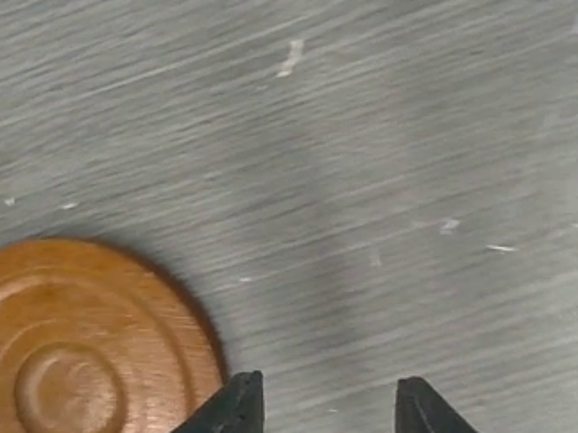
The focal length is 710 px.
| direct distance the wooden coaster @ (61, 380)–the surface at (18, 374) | 1.5 centimetres |
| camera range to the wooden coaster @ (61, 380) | 23.8 centimetres |
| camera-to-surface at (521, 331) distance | 21.6 centimetres |
